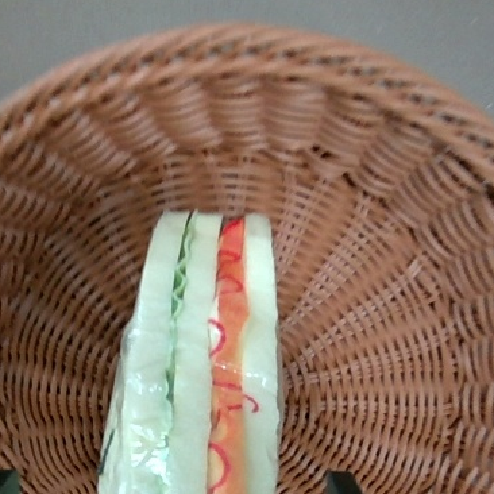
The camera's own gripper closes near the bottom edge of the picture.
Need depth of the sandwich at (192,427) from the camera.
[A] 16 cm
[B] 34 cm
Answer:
A
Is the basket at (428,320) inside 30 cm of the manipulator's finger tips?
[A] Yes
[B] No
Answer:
A
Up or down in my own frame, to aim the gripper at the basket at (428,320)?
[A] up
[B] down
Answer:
A
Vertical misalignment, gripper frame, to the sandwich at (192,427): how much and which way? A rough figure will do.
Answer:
Up by 2 cm
